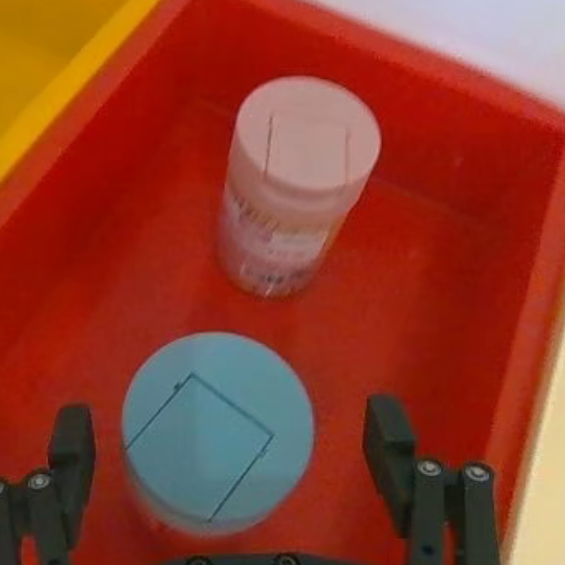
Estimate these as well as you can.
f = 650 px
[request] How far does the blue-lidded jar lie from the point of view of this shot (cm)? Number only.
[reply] 16.5
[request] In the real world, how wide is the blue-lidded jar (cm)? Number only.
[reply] 5.0
